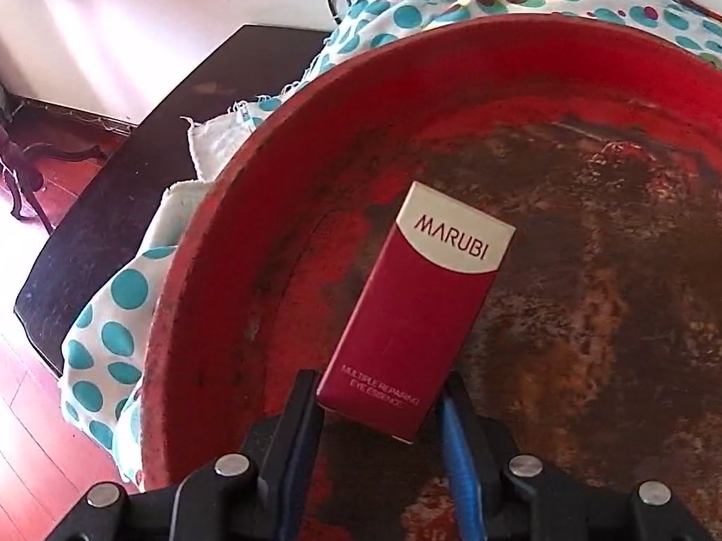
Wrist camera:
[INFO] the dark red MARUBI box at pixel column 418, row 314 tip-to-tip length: 5.9 centimeters
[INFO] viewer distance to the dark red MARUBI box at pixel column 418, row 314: 10.2 centimeters
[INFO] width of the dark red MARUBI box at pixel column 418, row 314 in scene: 2.7 centimeters
